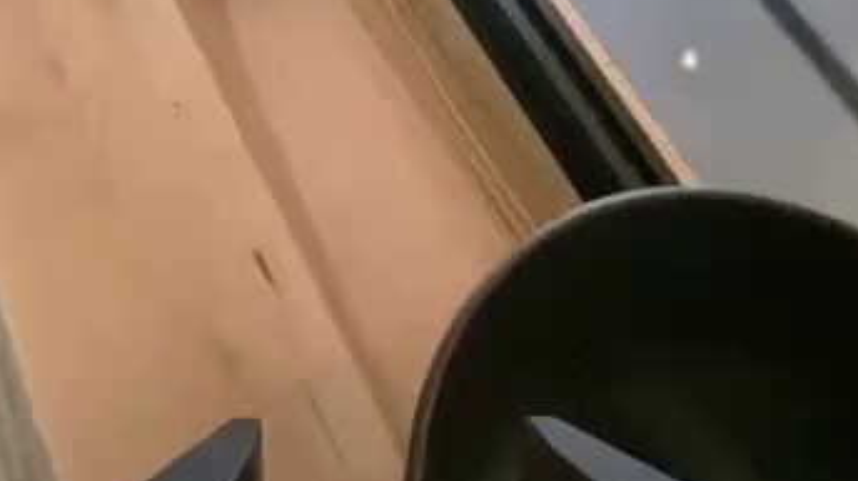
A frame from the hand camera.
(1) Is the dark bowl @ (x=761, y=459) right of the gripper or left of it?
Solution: right
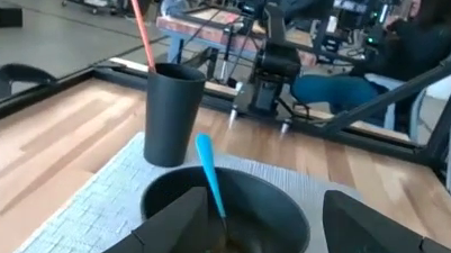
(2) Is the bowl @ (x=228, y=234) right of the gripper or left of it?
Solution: left
